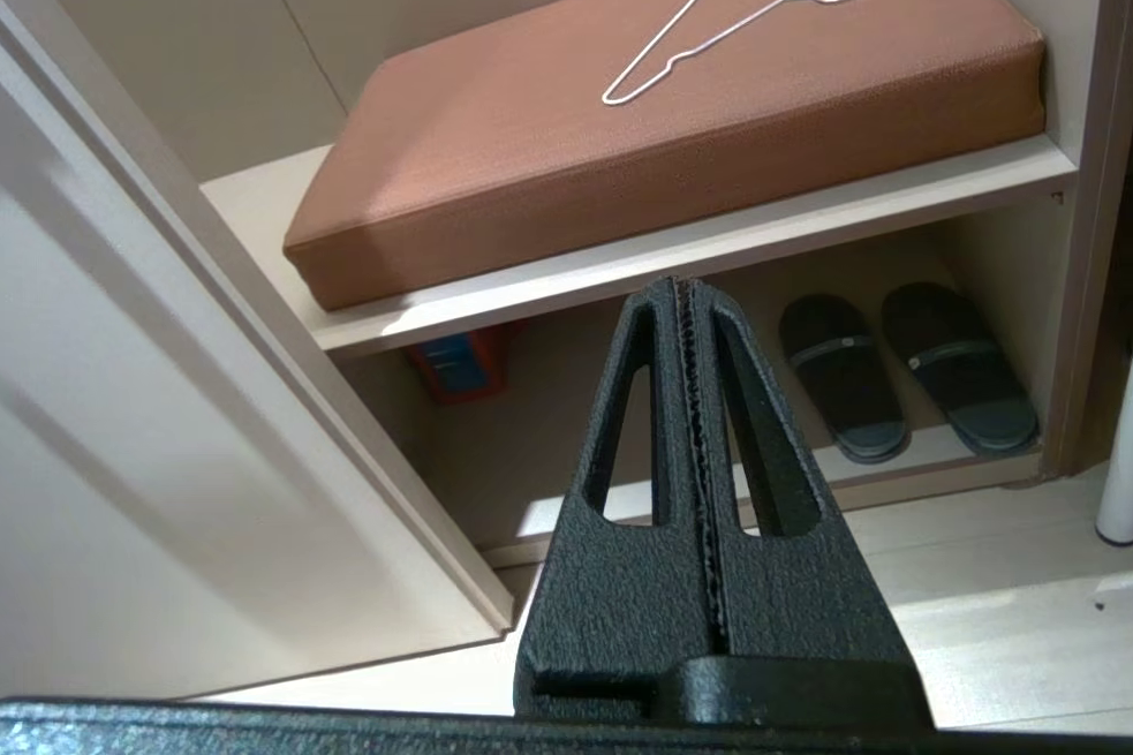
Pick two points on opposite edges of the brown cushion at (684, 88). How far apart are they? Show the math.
True span ≈ 65.7 cm
Endpoints: (314, 181), (1011, 7)
Apparent span = sqrt((1011 - 314)^2 + (181 - 7)^2) = 718 px
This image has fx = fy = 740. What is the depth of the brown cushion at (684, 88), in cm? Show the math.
Depth = focal length * true span / apparent span = 740 * 65.7 / 718 = 67.7 cm
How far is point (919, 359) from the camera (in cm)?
87.9
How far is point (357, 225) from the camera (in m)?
0.677
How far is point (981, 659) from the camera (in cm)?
72.0
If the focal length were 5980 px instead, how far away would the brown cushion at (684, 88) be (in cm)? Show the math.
Depth = focal length * true span / apparent span = 5980 * 65.7 / 718 = 547.2 cm
